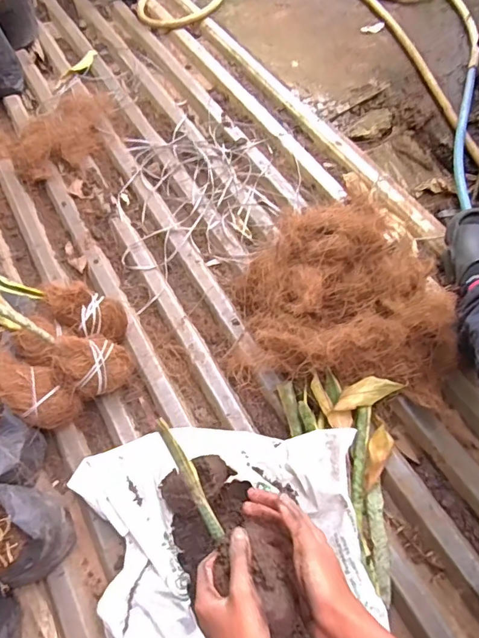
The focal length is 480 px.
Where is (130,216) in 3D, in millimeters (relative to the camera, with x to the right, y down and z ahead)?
(-227, -214, 1000)

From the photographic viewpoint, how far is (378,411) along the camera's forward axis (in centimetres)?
74.5

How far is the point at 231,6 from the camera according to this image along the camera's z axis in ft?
4.38

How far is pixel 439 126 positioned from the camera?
104.3 centimetres

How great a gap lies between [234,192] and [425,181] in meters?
0.41

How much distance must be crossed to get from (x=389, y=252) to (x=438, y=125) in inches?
18.80

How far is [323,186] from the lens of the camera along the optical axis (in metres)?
0.98

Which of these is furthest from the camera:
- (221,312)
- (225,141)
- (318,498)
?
(225,141)

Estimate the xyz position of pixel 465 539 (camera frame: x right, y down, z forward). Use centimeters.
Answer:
(30.7, 30.0, 65.2)

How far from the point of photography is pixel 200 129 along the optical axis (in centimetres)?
110.4

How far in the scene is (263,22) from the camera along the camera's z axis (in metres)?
1.29

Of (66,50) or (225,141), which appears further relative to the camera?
(66,50)

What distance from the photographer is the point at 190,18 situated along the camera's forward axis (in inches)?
52.37

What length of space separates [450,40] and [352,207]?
2.530 ft

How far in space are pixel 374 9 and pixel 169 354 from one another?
1.11 metres

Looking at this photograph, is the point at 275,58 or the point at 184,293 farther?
the point at 275,58

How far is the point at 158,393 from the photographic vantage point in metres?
0.80

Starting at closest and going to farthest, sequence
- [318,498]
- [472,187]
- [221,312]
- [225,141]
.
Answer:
[318,498] < [221,312] < [472,187] < [225,141]

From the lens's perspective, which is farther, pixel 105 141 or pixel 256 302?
pixel 105 141

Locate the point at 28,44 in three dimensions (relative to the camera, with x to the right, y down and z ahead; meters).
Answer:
(-0.577, -0.752, 1.312)

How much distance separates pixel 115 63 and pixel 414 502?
1244 mm

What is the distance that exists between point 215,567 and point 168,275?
0.55 m

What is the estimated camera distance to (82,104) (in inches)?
43.80
